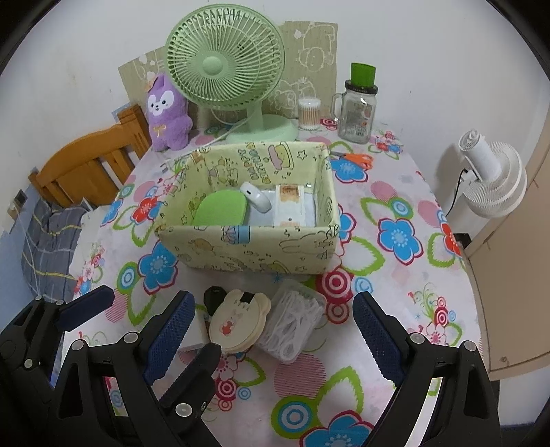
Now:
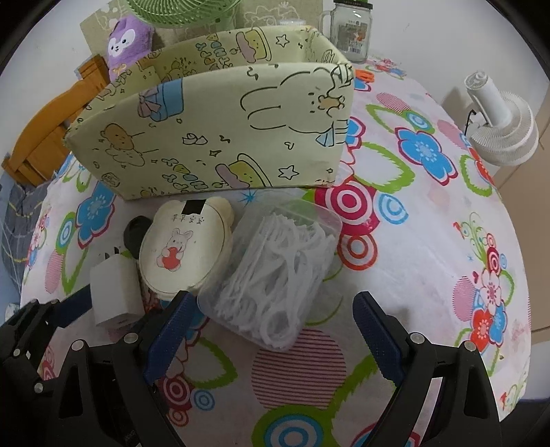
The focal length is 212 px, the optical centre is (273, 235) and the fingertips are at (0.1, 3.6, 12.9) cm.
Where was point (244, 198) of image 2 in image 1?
[273, 278]
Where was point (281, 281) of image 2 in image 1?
[292, 328]
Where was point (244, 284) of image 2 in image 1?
[274, 329]
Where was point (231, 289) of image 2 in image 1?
[266, 331]
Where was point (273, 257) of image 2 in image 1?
[289, 316]
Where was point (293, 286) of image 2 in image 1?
[298, 332]
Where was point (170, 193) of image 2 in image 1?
[226, 270]
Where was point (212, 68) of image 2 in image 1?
[250, 172]
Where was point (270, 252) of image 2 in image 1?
[288, 313]
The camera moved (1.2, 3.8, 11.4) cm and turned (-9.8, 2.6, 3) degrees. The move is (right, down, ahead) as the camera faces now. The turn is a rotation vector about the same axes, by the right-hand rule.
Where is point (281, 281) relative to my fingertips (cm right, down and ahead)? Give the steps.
Same point in image 1: (292, 328)
Lens distortion: small
Corrected for the turn = (292, 328) rotated by (9.8, -2.6, -3) degrees = (285, 286)
Parallax in y = 286 − 281 = 5 px, too small to triangulate
Depth ≈ 11.6 cm
Right of the camera = (x − centre x) × depth / focal length = (281 − 273) × 11.6 / 212 = 0.4 cm
Down from the camera = (y − centre y) × depth / focal length = (281 − 235) × 11.6 / 212 = 2.5 cm
Offset = (right, down, depth) − fingertips = (0.4, 2.5, 11.6) − (0.1, 3.6, 12.9) = (0.3, -1.1, -1.3) cm
Between the fingers? maybe
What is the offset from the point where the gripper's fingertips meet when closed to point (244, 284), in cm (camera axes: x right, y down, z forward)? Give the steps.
Same point in image 1: (274, 329)
Lens distortion: too large to triangulate
Depth ≈ 12.0 cm
Right of the camera = (x − centre x) × depth / focal length = (244 − 273) × 12.0 / 212 = -1.6 cm
Down from the camera = (y − centre y) × depth / focal length = (284 − 235) × 12.0 / 212 = 2.8 cm
Offset = (right, down, depth) − fingertips = (-1.6, 2.8, 12.0) − (0.1, 3.6, 12.9) = (-1.7, -0.8, -0.9) cm
Between the fingers? maybe
